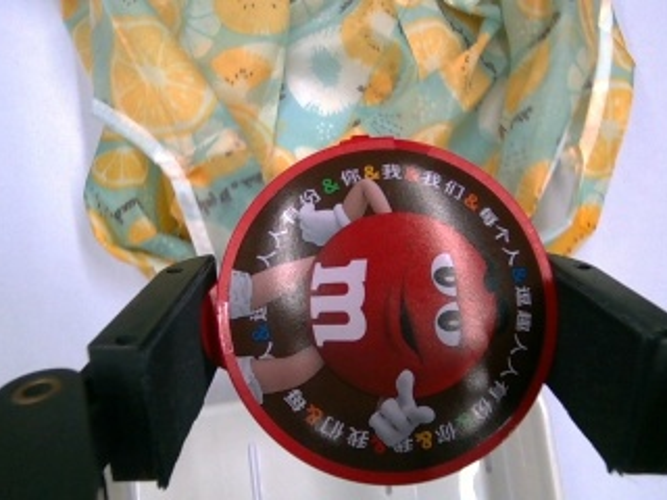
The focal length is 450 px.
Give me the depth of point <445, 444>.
I'd estimate 81 mm.
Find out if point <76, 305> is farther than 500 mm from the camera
no
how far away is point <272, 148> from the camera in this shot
I'd estimate 236 mm.
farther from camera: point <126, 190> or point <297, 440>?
Point <126, 190> is more distant.
